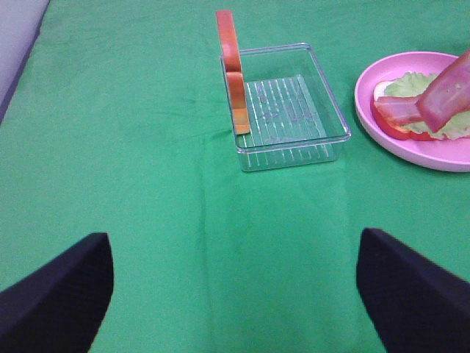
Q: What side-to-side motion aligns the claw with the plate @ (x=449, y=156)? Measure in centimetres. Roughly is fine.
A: 26 cm right.
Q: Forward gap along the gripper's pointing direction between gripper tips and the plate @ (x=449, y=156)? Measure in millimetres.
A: Approx. 307 mm.
